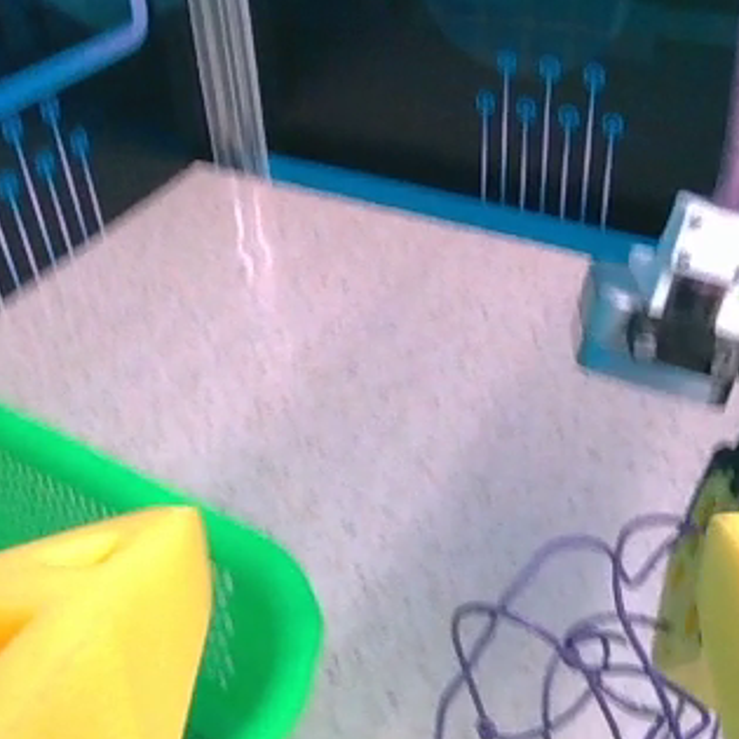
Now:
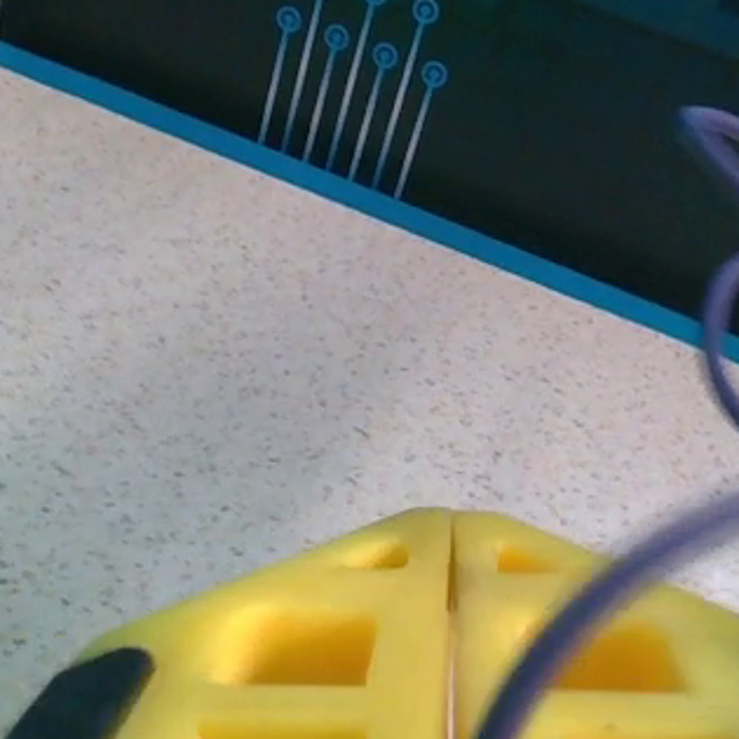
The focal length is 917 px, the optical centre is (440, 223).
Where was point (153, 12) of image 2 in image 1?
[379, 115]
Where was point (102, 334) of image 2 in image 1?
[394, 402]
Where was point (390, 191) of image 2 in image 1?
[596, 222]
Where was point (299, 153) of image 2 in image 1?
[516, 205]
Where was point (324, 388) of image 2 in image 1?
[560, 419]
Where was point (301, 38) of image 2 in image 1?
[498, 114]
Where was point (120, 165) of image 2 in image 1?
[380, 252]
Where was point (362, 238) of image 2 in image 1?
[576, 277]
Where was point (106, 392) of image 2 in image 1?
[405, 448]
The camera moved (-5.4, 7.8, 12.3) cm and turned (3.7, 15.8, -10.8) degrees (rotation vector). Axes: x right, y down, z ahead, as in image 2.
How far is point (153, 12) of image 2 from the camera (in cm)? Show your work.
Same point in image 1: (379, 115)
Lens distortion: small
Without the rotation = (379, 115) rotated by (-3.7, -15.8, 10.8) degrees = (133, 136)
Parallax in y = 136 - 12 = 124 px
Pixels from centre = 136 - 223 = -87 px
Depth = (focal length · move down - pixels from centre · move ahead) / parallax = (917 · 7.8 - (-87) · 12.3) / 124 = (7152.6 - (-1070.1)) / 124 = 8222.7 / 124 = 66.3 cm
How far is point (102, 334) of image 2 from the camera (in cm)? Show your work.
Same point in image 1: (394, 402)
Lens distortion: small
Without the rotation = (394, 402) rotated by (-3.7, -15.8, 10.8) degrees = (87, 439)
Parallax in y = 439 - 334 = 105 px
Pixels from centre = 439 - 223 = 216 px
Depth = (focal length · move down - pixels from centre · move ahead) / parallax = (917 · 7.8 - 216 · 12.3) / 105 = (7152.6 - 2656.8) / 105 = 4495.8 / 105 = 42.8 cm
